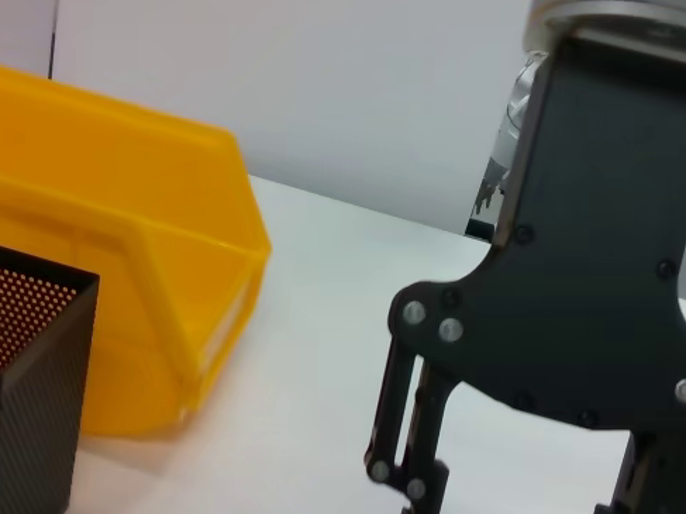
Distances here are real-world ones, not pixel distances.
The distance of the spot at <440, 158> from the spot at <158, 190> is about 373 millimeters.
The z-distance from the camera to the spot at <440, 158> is 787 millimeters.
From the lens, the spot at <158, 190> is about 471 millimeters away.
